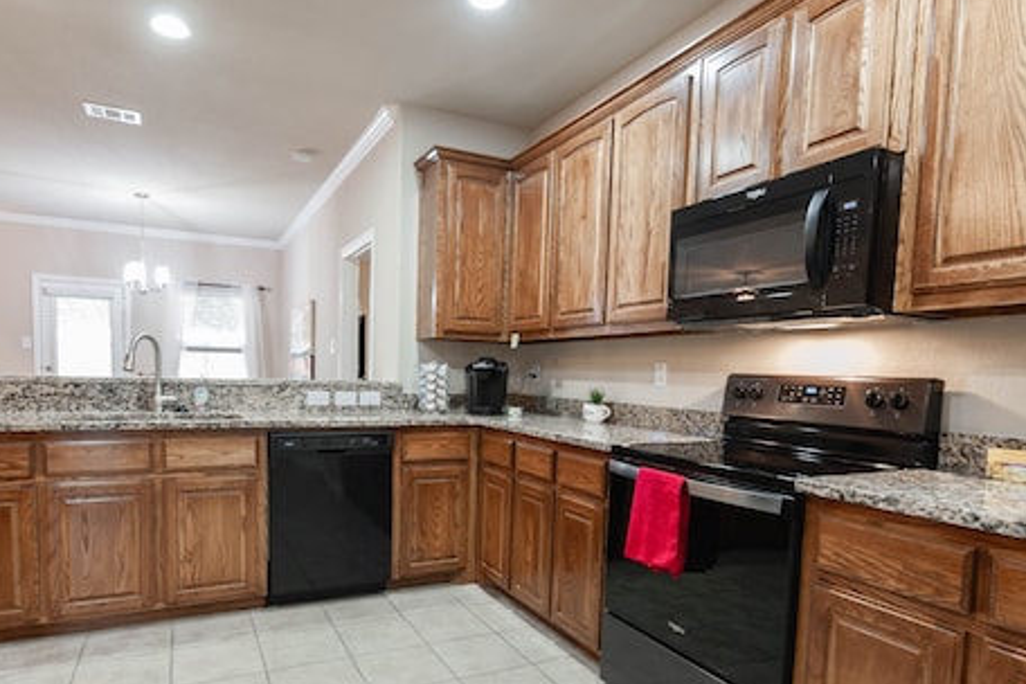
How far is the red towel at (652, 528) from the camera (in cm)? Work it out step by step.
Edge pixels: (667, 471), (651, 569)
Actual size ≈ 31.8 cm
Size in the image = sqrt((667 - 651)^2 + (569 - 471)^2) = 99 px
Focal length ≈ 620 px
Distance = focal length * actual size / size in the image = 620 * 31.8 / 99 = 199.2 cm
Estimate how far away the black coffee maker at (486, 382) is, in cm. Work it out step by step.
Edge pixels: (486, 356), (486, 415)
Actual size ≈ 34.3 cm
Size in the image = 415 - 356 = 59 px
Distance = focal length * actual size / size in the image = 620 * 34.3 / 59 = 360.4 cm
